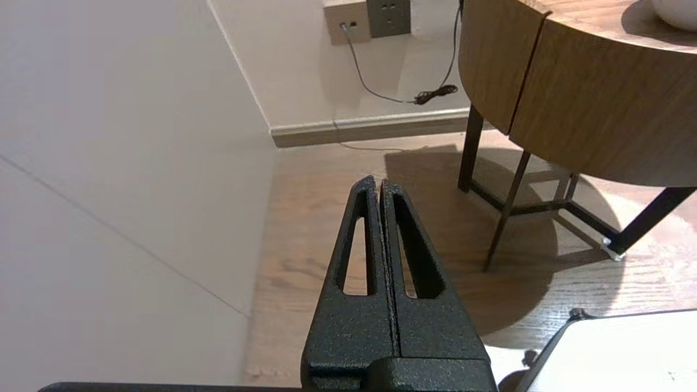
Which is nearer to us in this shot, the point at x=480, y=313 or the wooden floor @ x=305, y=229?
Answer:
The point at x=480, y=313
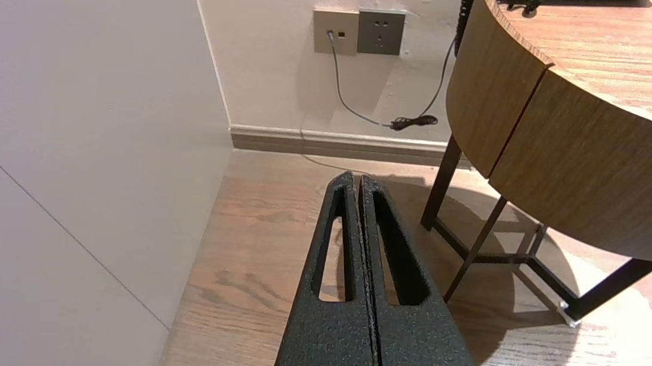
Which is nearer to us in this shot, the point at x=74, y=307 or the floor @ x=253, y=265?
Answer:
The point at x=74, y=307
